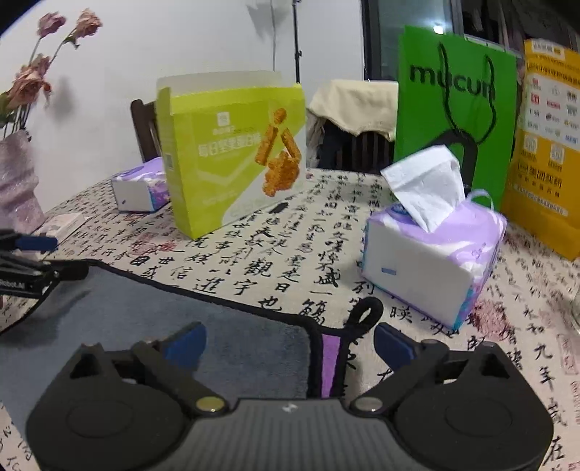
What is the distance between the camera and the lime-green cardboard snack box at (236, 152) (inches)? It's roughly 11.7 inches from the lens.
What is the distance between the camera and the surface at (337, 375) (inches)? It's roughly 6.1 inches from the lens.
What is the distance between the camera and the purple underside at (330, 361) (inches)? It's roughly 6.4 inches from the lens.
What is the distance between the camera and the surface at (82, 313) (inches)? It's roughly 7.1 inches from the lens.
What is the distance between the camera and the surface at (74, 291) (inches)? It's roughly 8.1 inches from the lens.
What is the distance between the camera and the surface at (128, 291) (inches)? It's roughly 8.4 inches from the lens.
